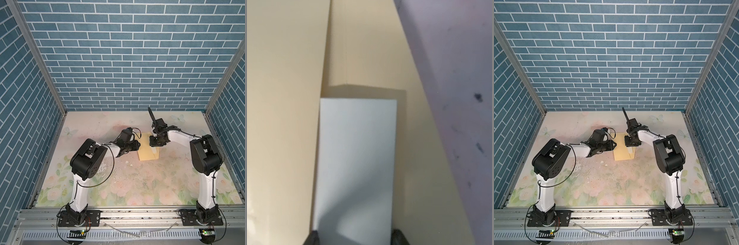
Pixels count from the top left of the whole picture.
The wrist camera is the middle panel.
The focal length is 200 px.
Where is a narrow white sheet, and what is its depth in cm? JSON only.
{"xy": [358, 156], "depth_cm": 9.0}
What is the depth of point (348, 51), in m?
0.09
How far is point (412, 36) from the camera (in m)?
0.09
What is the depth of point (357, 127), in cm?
8.9
